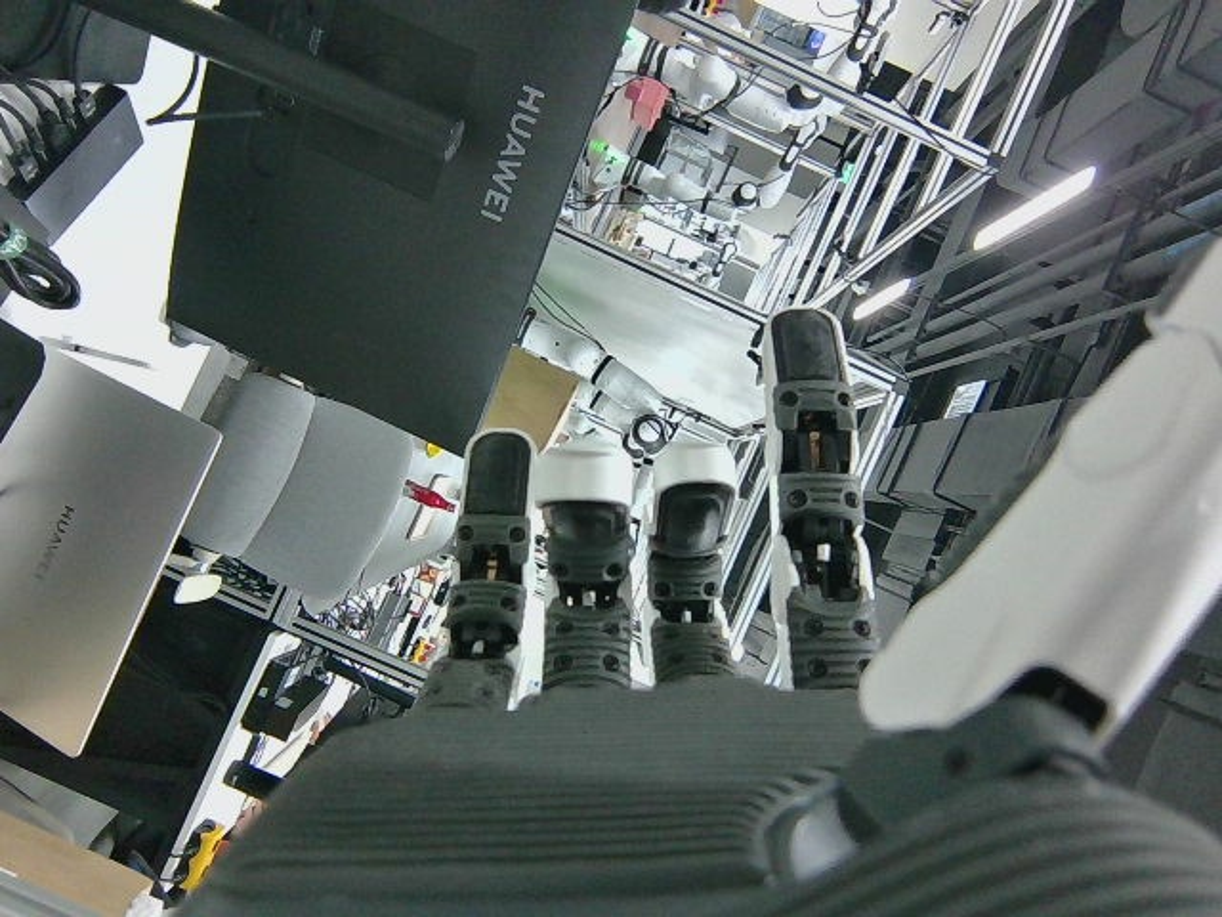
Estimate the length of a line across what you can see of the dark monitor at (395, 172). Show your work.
Real span ≈ 30.6 cm
Endpoints: (203, 101), (550, 229)
Span in pixels = sqrt((550 - 203)^2 + (229 - 101)^2) = 370 px
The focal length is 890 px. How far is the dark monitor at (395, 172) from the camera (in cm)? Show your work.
Distance from the camera = focal length * real span / span in pixels = 890 * 30.6 / 370 = 73.6 cm
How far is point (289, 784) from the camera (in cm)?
9.9
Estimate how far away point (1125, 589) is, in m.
0.08
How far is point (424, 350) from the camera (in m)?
0.78
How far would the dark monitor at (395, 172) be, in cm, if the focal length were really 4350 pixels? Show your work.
Distance from the camera = focal length * real span / span in pixels = 4350 * 30.6 / 370 = 359.8 cm
